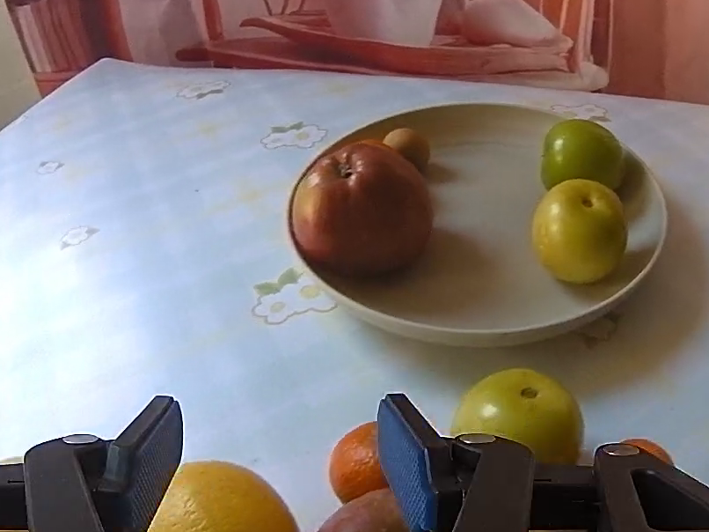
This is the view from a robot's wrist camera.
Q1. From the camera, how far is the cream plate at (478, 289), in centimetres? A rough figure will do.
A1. About 30 centimetres.

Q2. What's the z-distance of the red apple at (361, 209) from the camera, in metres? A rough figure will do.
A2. About 0.29 metres.

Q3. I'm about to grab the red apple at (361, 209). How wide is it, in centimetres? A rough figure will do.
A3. About 7 centimetres.

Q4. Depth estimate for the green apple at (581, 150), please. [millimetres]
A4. About 307 millimetres.

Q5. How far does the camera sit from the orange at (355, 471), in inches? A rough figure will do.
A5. About 8 inches.

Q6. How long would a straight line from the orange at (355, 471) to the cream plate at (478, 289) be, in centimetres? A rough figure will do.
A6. About 12 centimetres.

